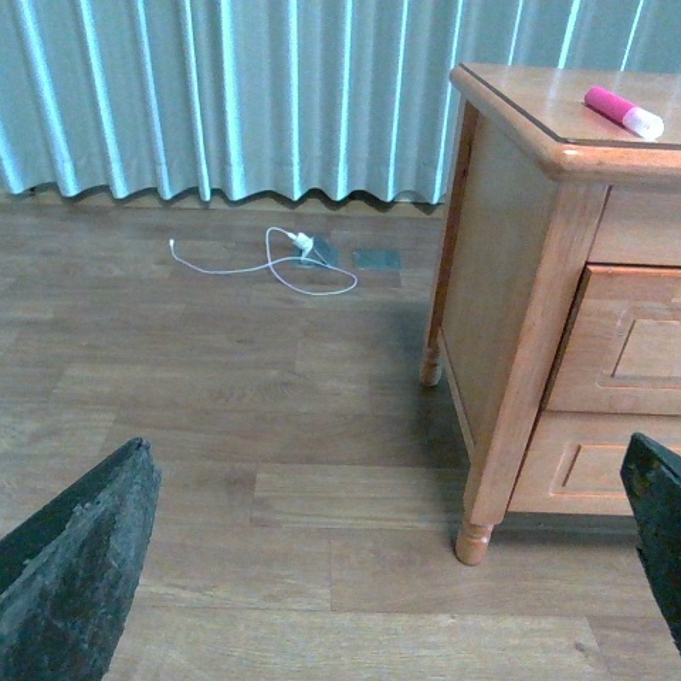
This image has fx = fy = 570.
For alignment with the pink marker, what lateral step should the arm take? right by 226 millimeters
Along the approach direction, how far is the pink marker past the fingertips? 369 millimeters
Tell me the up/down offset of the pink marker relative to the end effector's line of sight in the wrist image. up by 4 millimeters
